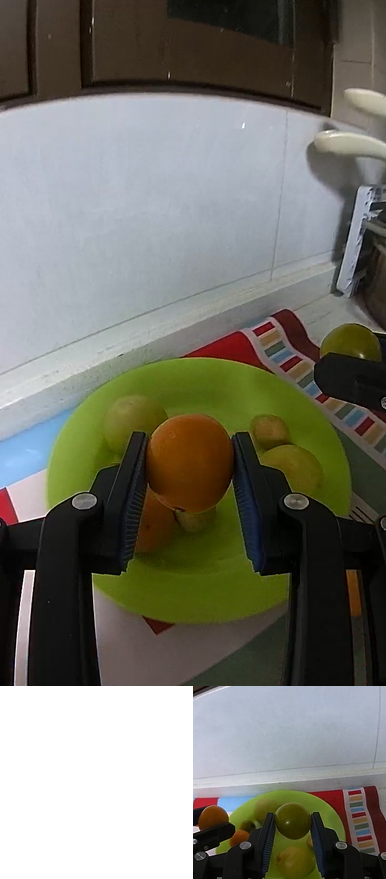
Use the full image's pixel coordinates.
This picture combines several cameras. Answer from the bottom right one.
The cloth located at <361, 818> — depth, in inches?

around 10 in

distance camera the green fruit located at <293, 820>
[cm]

around 11 cm

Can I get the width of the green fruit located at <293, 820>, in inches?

around 1 in

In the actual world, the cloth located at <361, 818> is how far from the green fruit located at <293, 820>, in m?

around 0.20 m

